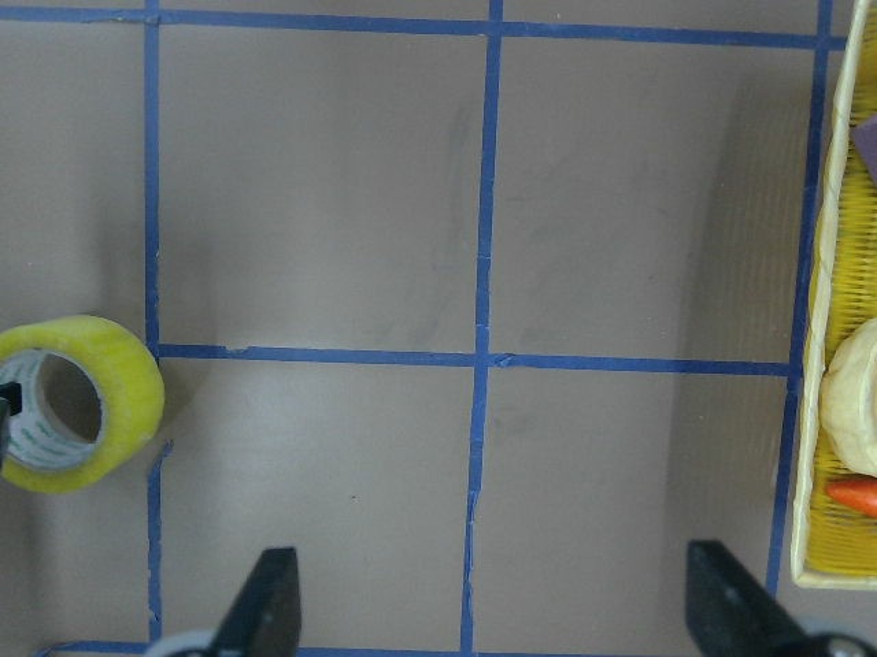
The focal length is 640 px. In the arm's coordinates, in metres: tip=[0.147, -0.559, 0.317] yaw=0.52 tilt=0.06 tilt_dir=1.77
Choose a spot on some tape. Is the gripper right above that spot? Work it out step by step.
Tape: at (52, 457)
Spot straight below the gripper: (453, 389)
Gap right in the image ~ -0.267 m
Gap up in the image ~ -0.032 m
Image right, in the arm's axes = (cos(yaw), sin(yaw)) = (cos(0.52), sin(0.52)) = (0.868, 0.497)
Image up, in the arm's axes = (-sin(yaw), cos(yaw)) = (-0.497, 0.868)
Move = gap right * image right + gap up * image up = -0.267 * (0.868, 0.497) + (-0.032) * (-0.497, 0.868) = (-0.216, -0.160) m
Goal = tip + move = (0.147, -0.559) + (-0.216, -0.160) = (-0.069, -0.719) m
Length of the move = sqrt((-0.216)**2 + (-0.160)**2) = 0.269 m
Lined up (within 0.02 m)? 0.269 >= 0.02, so no
